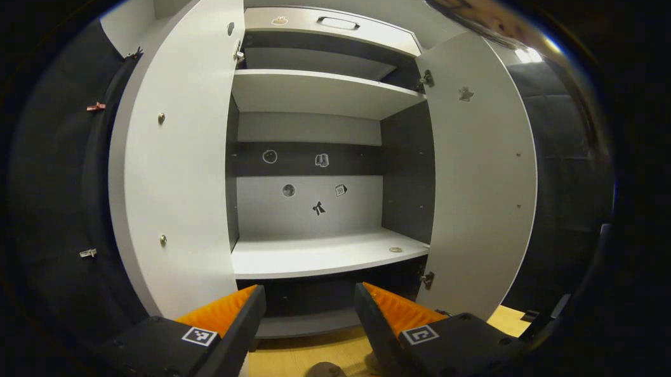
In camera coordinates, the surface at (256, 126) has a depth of 58 centimetres.
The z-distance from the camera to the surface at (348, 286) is 60 centimetres.
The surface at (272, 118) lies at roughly 60 centimetres from the camera.
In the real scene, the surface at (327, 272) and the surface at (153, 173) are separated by 36 centimetres, point to point.
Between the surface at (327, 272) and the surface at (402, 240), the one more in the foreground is the surface at (327, 272).
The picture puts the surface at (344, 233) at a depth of 64 centimetres.
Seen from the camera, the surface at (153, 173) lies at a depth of 10 centimetres.
